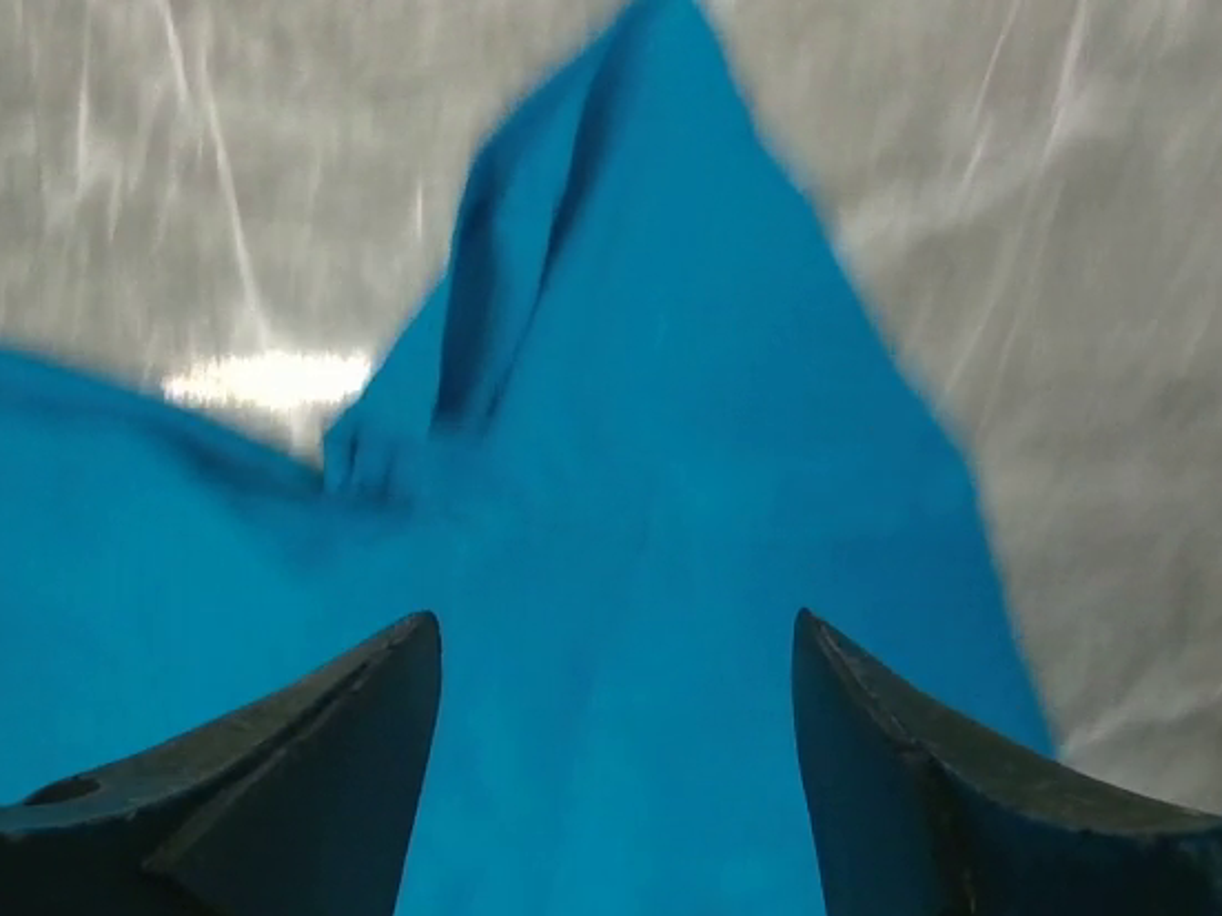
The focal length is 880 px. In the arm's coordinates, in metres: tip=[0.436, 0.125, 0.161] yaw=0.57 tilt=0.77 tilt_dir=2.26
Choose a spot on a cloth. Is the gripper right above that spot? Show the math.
Cloth: pixel (642, 438)
Where the gripper would land: (682, 533)
Gap right in the picture: about -0.014 m
Gap up in the picture: about 0.032 m
Picture right, in the arm's axes = (cos(yaw), sin(yaw)) = (cos(0.57), sin(0.57)) = (0.842, 0.540)
Picture up, in the arm's axes = (-sin(yaw), cos(yaw)) = (-0.540, 0.842)
Move = gap right * picture right + gap up * picture up = -0.014 * (0.842, 0.540) + 0.032 * (-0.540, 0.842) = (-0.029, 0.019) m
Goal = tip + move = (0.436, 0.125) + (-0.029, 0.019) = (0.407, 0.144) m
Distance to move = sqrt((-0.029)^2 + 0.019^2) = 0.035 m
Lined up (within 0.02 m)? 0.035 >= 0.02, so no
